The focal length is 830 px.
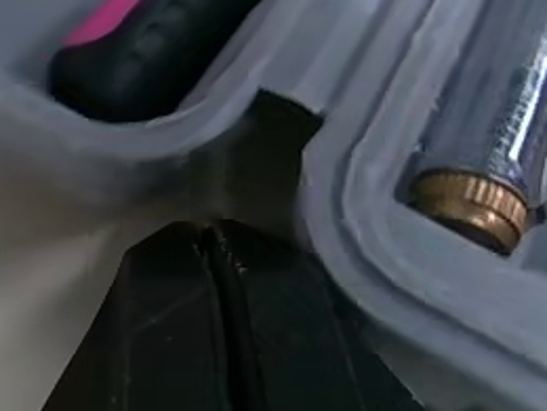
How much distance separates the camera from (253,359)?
69 millimetres

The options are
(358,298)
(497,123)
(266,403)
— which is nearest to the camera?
(266,403)

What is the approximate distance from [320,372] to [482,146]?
0.047m

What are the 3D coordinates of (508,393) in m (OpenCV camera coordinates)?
(0.022, 0.018, 0.085)

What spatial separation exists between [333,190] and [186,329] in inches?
0.92

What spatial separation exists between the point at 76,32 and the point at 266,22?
0.023m

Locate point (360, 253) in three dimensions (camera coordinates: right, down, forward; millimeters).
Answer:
(8, 5, 85)

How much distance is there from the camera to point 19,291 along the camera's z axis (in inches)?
3.88

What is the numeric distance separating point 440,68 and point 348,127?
0.054 ft

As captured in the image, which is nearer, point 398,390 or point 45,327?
point 398,390

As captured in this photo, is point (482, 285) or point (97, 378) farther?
point (482, 285)

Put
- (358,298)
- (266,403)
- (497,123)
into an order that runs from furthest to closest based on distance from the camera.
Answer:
(497,123)
(358,298)
(266,403)

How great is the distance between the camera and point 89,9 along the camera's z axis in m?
0.105

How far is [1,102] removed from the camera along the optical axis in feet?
0.293

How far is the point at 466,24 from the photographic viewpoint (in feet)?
0.352

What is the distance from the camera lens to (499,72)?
11.2 cm

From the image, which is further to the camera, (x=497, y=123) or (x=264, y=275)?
(x=497, y=123)

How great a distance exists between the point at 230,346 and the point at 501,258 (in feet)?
0.131

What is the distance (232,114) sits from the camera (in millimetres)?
93

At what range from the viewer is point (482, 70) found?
0.111 m

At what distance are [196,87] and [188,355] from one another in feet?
0.125

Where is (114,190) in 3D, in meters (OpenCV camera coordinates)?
(-0.019, -0.002, 0.097)

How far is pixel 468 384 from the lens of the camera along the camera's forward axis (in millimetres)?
87
